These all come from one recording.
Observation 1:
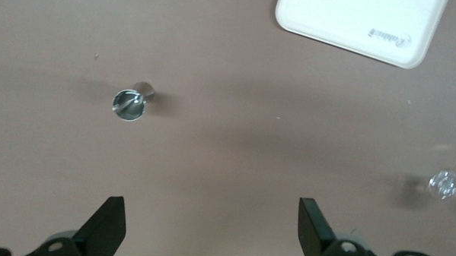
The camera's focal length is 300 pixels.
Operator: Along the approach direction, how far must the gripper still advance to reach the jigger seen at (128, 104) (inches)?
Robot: 11.0 inches.
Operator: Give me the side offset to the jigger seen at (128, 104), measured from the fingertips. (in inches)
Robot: 5.5 inches to the left.
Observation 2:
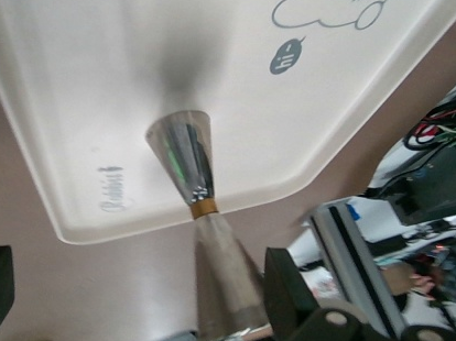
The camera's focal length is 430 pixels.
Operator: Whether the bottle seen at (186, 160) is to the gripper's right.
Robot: Yep.
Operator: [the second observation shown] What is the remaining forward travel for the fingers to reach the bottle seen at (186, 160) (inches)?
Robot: 2.8 inches.
